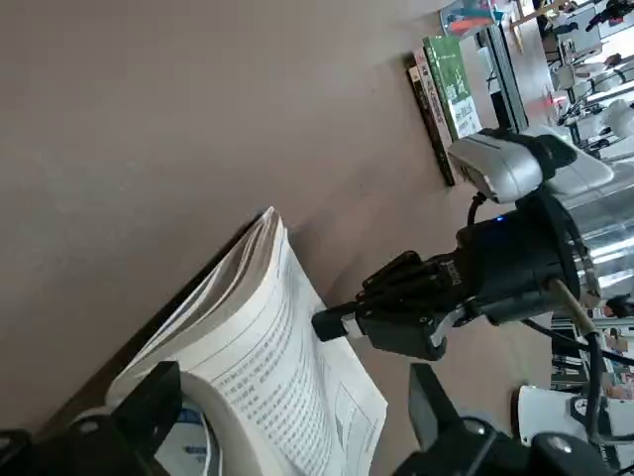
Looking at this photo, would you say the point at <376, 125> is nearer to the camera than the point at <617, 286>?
no

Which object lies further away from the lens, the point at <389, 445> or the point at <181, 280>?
the point at <389, 445>

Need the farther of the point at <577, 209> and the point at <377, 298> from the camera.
the point at <377, 298>

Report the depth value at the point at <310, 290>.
32.5 centimeters

